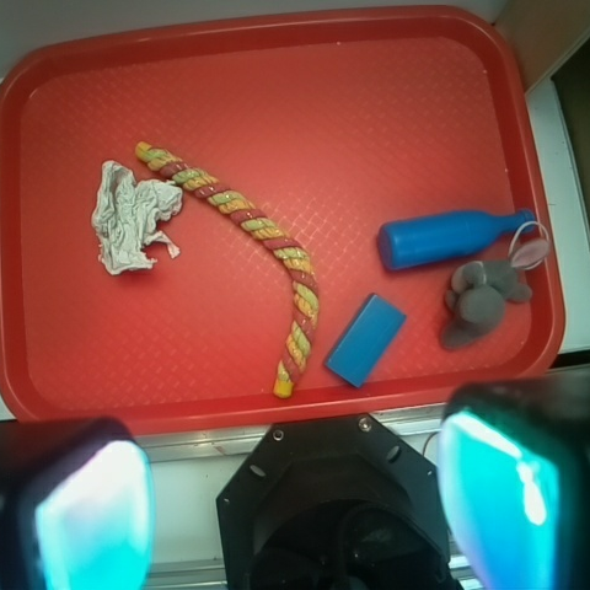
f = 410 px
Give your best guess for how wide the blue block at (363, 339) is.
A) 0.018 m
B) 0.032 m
B
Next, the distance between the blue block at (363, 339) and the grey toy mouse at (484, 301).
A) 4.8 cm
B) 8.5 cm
B
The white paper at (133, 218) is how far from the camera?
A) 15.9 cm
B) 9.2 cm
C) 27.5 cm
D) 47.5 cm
C
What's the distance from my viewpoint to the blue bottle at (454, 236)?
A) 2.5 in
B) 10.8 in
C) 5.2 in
B
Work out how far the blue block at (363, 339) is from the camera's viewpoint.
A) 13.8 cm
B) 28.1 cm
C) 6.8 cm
B
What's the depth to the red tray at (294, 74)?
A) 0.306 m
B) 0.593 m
A
